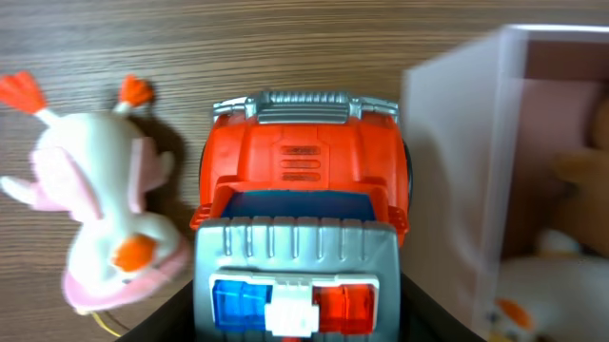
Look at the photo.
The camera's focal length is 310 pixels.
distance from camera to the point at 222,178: 80 millimetres
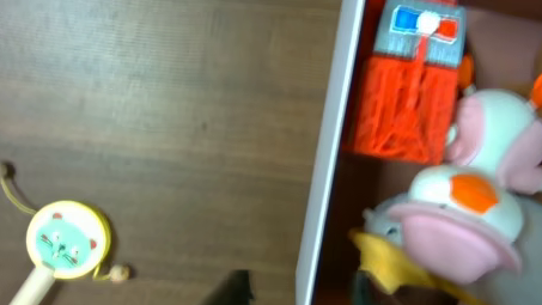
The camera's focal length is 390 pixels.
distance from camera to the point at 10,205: 270 millimetres
